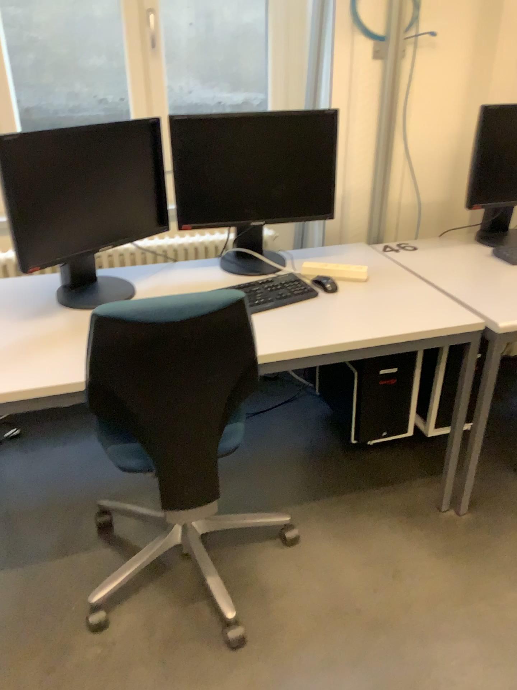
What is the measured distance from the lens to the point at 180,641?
1.55 meters

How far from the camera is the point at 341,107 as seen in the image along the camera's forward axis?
2.18 metres

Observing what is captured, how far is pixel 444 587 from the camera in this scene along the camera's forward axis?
1.70 meters

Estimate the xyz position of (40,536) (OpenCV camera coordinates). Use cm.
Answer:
(-72, 66, 189)

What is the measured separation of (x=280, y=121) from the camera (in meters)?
1.87

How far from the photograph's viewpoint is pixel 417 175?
237 cm

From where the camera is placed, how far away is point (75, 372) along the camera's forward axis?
1.42 m

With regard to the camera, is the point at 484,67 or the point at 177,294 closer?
the point at 177,294

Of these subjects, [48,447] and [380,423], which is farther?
[48,447]

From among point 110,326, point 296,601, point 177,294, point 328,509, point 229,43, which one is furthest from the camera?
point 229,43

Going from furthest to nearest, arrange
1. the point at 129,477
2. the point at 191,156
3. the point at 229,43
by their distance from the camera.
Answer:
the point at 229,43, the point at 129,477, the point at 191,156

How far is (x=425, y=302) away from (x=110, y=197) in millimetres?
1026

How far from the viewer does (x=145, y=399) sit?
1322mm

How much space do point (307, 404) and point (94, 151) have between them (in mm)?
1456

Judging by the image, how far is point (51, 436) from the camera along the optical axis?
93.7 inches

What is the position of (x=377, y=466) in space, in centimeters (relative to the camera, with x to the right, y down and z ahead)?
(46, 50, 220)

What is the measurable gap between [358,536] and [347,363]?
573 mm

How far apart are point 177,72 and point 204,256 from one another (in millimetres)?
2511

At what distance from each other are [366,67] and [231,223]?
0.79 m

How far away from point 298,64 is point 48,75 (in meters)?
2.11

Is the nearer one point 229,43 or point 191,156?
point 191,156

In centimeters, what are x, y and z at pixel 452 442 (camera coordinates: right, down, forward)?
(64, 34, 187)

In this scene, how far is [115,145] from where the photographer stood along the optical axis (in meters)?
1.70
